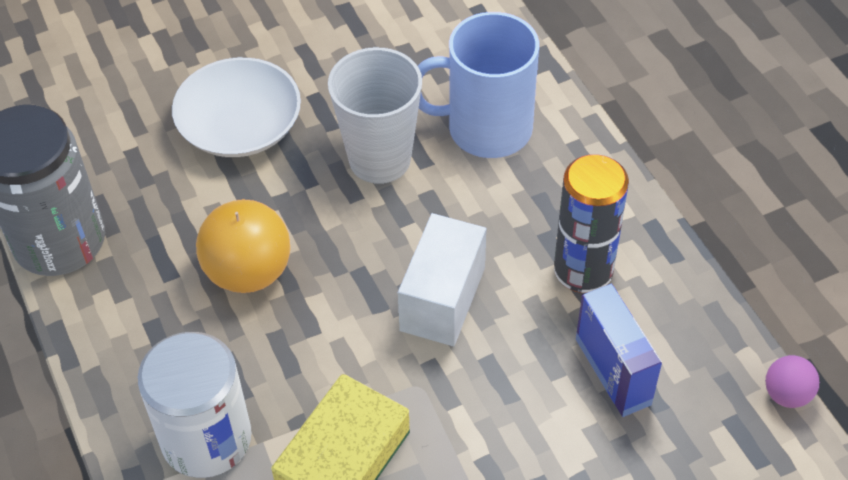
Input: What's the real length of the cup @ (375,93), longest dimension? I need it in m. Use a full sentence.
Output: The true length of the cup @ (375,93), not its pixel size, is 0.123m.
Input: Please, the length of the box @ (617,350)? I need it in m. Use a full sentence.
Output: In the real world, the longest dimension of the box @ (617,350) is about 0.106m.
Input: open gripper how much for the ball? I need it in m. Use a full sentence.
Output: The true width of the ball is 0.042m.
